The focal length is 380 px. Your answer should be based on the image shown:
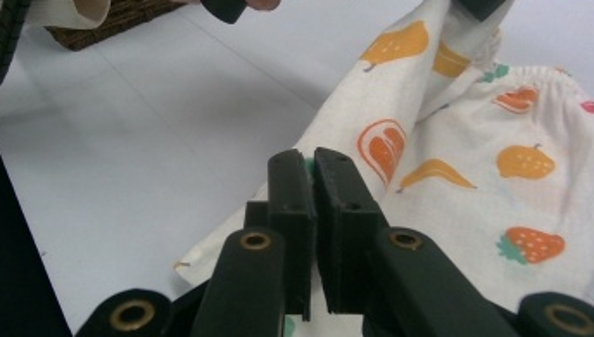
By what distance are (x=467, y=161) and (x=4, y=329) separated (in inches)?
11.33

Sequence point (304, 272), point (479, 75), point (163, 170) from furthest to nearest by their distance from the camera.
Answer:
point (479, 75) > point (163, 170) > point (304, 272)

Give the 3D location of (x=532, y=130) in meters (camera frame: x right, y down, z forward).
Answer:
(0.158, -0.026, 0.261)

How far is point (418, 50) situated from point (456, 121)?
0.09m

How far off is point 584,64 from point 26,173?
42.2cm

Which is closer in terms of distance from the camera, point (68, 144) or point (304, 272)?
point (304, 272)

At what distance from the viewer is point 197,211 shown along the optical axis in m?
0.23

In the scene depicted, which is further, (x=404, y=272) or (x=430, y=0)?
(x=430, y=0)

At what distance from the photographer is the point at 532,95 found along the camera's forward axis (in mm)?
272

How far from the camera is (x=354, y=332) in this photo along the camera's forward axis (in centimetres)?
17.2

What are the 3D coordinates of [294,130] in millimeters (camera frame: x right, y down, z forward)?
(-2, -27, 266)

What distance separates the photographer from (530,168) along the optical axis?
23.8 centimetres

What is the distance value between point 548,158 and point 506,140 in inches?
0.98

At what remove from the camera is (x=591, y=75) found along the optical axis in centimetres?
29.4

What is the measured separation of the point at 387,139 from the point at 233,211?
0.10m

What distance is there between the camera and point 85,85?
0.31m

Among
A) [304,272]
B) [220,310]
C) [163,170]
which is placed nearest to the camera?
[220,310]

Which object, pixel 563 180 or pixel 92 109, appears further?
pixel 92 109

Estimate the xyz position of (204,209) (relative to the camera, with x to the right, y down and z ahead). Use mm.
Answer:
(-56, 25, 225)

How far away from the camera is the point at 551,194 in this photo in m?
0.23

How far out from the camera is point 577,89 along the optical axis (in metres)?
0.27

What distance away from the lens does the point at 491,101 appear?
278 millimetres

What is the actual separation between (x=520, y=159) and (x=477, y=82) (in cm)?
7.3
